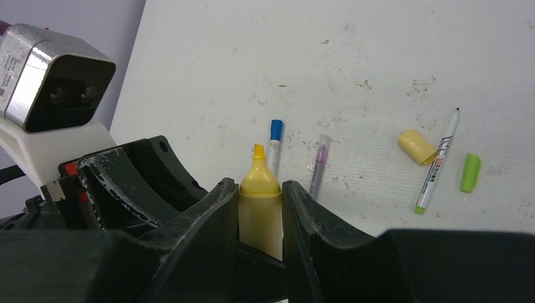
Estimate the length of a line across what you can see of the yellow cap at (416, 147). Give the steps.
True size ≈ 2.5 cm
Opposite edges: (409, 156), (424, 139)
Size in the image = sqrt((424 - 409)^2 + (156 - 139)^2) = 23 px
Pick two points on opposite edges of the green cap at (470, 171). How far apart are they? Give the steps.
True size ≈ 4.4 cm
Opposite edges: (466, 192), (475, 154)
Size in the image = sqrt((475 - 466)^2 + (192 - 154)^2) = 39 px
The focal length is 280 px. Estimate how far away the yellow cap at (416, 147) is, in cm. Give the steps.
Depth = focal length * true size / size in the image = 280 * 2.5 / 23 = 30.4 cm
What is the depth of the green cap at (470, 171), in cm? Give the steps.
Depth = focal length * true size / size in the image = 280 * 4.4 / 39 = 31.6 cm
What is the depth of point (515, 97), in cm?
30.2
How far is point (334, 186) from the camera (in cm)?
36.7
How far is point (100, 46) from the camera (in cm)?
58.1
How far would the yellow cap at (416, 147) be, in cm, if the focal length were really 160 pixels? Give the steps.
Depth = focal length * true size / size in the image = 160 * 2.5 / 23 = 17.4 cm
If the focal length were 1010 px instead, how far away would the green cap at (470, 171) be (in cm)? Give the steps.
Depth = focal length * true size / size in the image = 1010 * 4.4 / 39 = 113.9 cm
